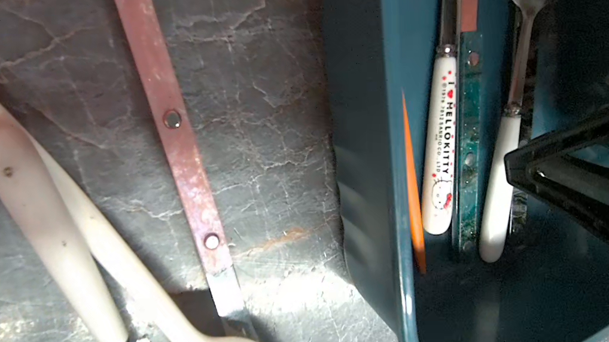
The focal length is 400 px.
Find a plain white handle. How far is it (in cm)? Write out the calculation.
Location: (499, 191)
Edge pixels: (490, 262), (509, 115)
Size in pixels = sqrt((509 - 490)^2 + (262 - 115)^2) = 148 px
Physical size: about 7.7 cm
Depth = focal length * physical size / size in pixels = 400 * 7.7 / 148 = 20.8 cm
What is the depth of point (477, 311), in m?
0.204
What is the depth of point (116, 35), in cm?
14.2
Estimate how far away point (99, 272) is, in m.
0.145
